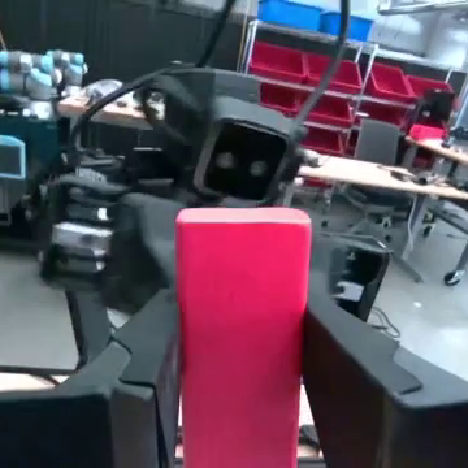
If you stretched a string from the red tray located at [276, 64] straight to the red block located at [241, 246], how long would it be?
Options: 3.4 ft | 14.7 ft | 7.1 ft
14.7 ft
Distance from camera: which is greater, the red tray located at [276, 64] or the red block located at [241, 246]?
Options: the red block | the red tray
the red tray
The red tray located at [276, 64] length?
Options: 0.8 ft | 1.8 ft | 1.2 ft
1.8 ft
